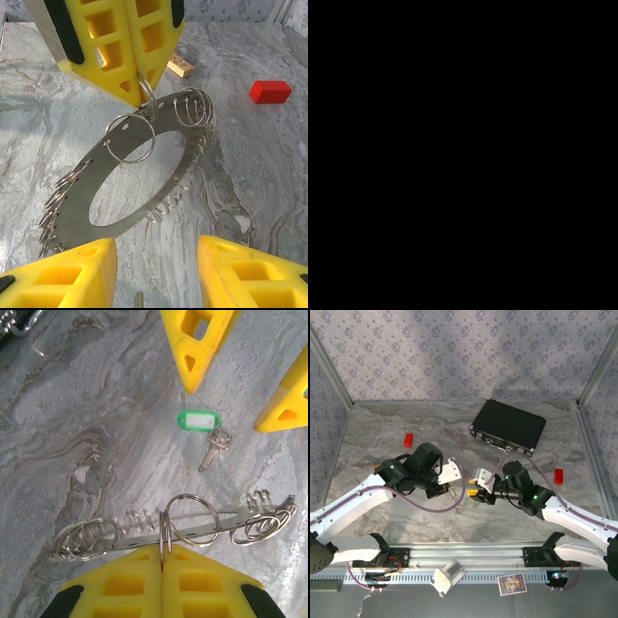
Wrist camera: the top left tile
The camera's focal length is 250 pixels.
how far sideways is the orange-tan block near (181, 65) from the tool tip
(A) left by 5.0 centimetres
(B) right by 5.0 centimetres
(B)
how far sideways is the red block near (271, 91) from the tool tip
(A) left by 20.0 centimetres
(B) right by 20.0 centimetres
(B)
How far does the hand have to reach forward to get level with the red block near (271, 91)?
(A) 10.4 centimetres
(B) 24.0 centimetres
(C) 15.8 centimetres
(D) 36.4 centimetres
(D)
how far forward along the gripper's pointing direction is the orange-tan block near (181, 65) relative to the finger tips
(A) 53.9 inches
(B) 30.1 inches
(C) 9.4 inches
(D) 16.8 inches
(D)
